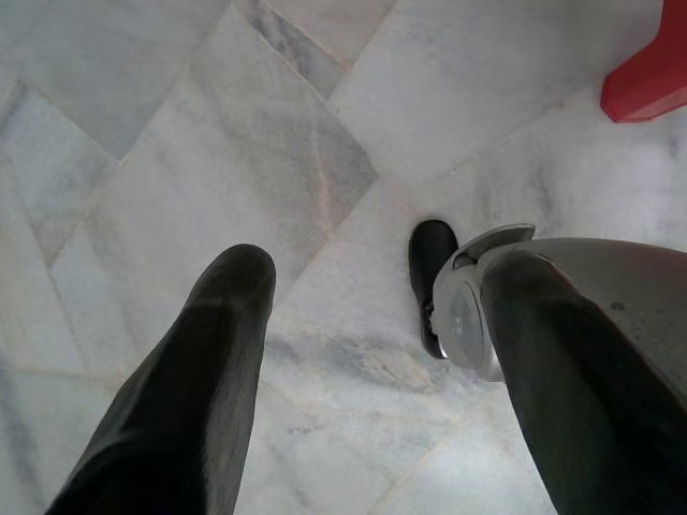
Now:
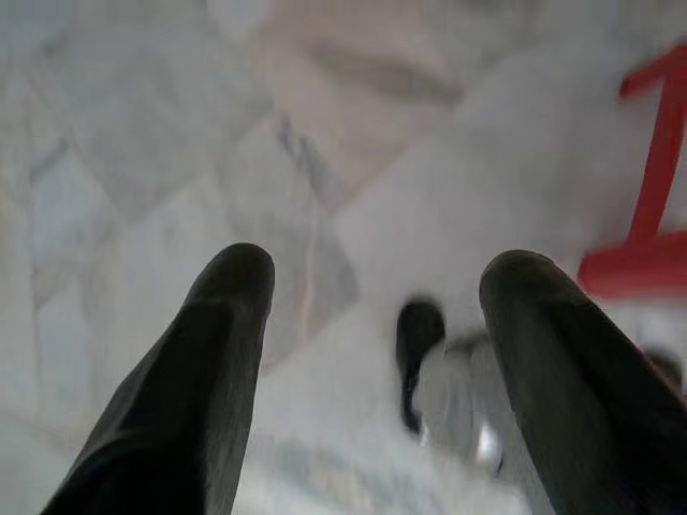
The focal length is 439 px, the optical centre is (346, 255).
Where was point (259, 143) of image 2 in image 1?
[232, 34]
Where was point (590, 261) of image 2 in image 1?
[614, 78]
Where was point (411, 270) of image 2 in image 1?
[425, 137]
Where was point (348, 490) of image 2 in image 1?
[403, 369]
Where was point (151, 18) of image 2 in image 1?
out of view
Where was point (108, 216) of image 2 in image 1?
[93, 153]
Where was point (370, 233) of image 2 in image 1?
[374, 106]
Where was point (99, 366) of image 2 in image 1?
[128, 306]
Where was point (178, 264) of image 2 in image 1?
[180, 186]
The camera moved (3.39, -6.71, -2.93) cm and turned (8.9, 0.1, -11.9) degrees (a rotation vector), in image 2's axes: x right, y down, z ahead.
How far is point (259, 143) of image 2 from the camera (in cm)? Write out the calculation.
Same point in image 1: (232, 34)
Lens distortion: small
With the camera's turn undone = (232, 34) rotated by (-8.9, -0.1, 11.9) degrees = (277, 96)
Disparity in y = 96 − 143 = -47 px
Pixels from centre = 96 − 255 = -159 px
Depth = (focal length × move down − pixels from centre × move ahead) ÷ disparity = (439 × (-6.71) − (-159) × (-2.93)) ÷ (-47) = (-2945.69 − 465.87) ÷ (-47) = -3411.56 ÷ (-47) = 72.6 cm
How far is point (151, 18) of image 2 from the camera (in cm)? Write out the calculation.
Same point in image 1: out of view, so can't triangulate
Depth by eye ≈ 84.4 cm
